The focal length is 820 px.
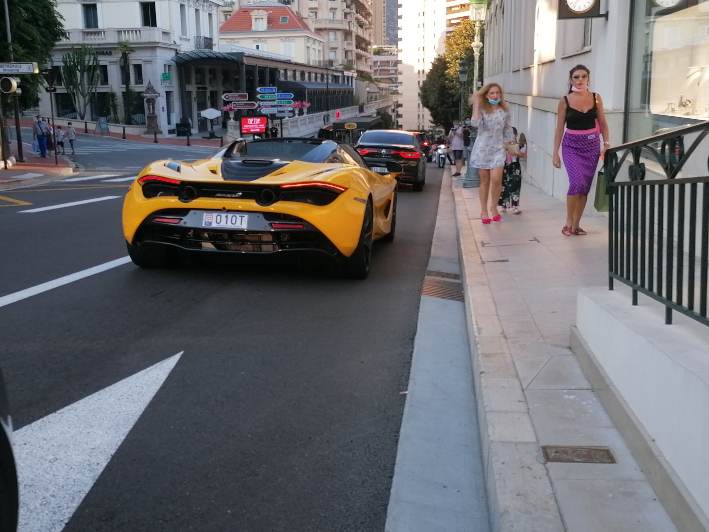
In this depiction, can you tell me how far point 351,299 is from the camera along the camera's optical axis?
22.5ft

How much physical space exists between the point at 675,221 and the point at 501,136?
6.91 metres

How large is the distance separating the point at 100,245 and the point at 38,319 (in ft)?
11.4

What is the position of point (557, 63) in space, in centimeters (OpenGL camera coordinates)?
(400, 400, -1620)

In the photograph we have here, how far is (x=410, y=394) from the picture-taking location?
4610mm

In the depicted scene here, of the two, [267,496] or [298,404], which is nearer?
[267,496]

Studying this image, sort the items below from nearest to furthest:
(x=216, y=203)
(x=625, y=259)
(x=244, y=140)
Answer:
(x=625, y=259) < (x=216, y=203) < (x=244, y=140)

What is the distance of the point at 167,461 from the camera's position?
3545 millimetres

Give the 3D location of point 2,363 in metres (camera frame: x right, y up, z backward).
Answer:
(-2.01, -0.56, -4.68)

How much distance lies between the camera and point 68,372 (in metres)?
4.62

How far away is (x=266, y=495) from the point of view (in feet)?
10.8

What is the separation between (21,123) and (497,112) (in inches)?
2032

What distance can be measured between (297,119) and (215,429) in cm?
6224

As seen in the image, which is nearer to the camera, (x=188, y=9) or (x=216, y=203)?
(x=216, y=203)

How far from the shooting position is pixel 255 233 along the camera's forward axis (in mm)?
6702

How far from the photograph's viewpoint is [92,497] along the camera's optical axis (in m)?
3.19

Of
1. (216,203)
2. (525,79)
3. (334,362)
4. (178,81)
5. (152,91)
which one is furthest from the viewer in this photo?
(178,81)

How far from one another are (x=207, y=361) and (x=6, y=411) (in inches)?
103

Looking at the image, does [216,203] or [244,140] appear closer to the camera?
[216,203]

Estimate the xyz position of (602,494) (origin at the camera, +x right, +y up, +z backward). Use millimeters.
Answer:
(876, -806, -2969)

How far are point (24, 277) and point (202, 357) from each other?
9.63 ft

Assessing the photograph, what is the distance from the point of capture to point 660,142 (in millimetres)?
3549

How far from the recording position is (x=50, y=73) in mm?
35273
